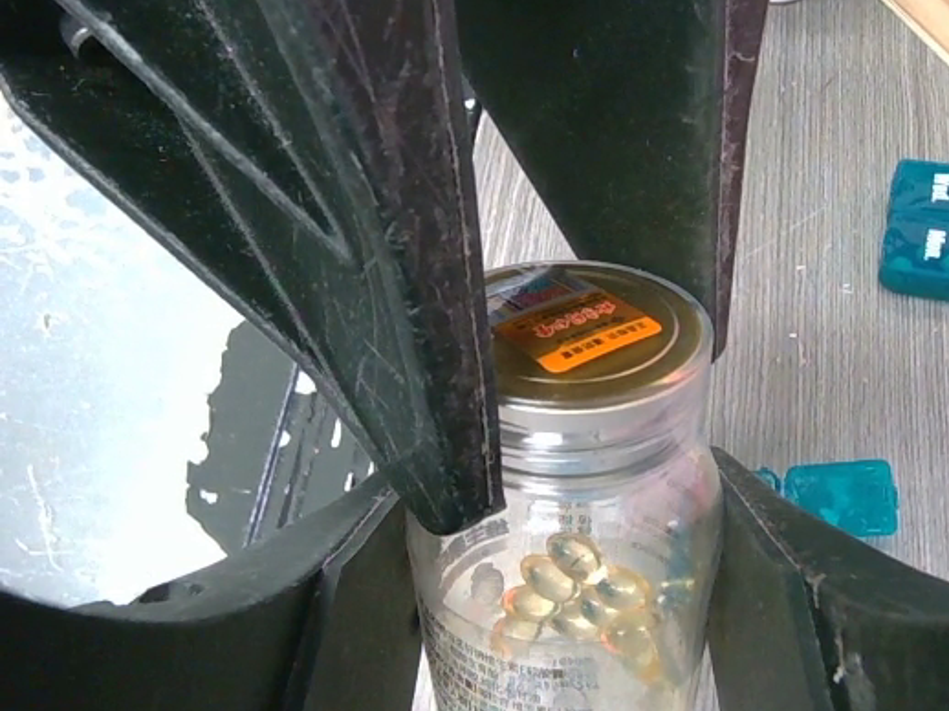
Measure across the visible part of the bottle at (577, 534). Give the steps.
True size ≈ 4.7 cm
Edges: (409, 534), (720, 534)
Size in the image = 720 - 409 = 311 px
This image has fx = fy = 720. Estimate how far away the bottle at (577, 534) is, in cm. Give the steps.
Depth = focal length * true size / size in the image = 720 * 4.7 / 311 = 10.9 cm
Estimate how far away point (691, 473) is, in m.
0.101
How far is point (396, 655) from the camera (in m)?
0.112
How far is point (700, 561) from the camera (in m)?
0.106
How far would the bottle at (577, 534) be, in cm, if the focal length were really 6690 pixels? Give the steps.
Depth = focal length * true size / size in the image = 6690 * 4.7 / 311 = 101.1 cm
